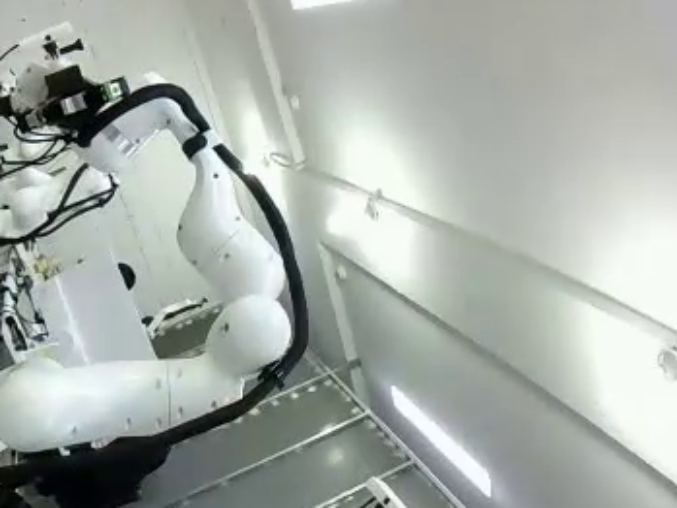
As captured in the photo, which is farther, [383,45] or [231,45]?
[231,45]

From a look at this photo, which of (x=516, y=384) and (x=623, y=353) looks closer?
(x=623, y=353)

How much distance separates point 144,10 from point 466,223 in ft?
8.812

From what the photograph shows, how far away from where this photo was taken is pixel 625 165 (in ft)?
7.193

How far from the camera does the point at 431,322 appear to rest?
12.478 ft

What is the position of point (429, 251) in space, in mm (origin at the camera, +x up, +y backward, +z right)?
(19, -3400, 443)

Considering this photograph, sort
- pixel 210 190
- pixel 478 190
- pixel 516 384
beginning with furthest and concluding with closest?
pixel 516 384 → pixel 478 190 → pixel 210 190

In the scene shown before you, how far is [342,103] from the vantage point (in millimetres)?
3657

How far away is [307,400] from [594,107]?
10.577 ft

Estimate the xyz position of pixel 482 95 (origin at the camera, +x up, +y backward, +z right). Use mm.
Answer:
(628, -2725, 576)

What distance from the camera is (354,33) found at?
10.995 ft

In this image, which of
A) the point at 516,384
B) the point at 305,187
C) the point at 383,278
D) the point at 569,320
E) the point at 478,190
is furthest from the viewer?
the point at 305,187

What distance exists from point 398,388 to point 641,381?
2110mm

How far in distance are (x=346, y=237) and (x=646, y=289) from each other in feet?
6.933

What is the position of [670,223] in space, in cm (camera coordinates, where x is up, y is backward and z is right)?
(11.8, -209.8, 106.5)

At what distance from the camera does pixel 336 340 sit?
15.981ft

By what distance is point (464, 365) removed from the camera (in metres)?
3.611

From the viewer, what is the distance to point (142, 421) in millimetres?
921

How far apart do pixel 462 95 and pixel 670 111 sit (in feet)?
3.376

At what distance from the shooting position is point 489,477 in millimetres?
3694

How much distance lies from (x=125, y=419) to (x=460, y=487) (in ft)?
11.203

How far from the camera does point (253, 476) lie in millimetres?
4234

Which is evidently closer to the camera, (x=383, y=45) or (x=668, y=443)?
(x=668, y=443)
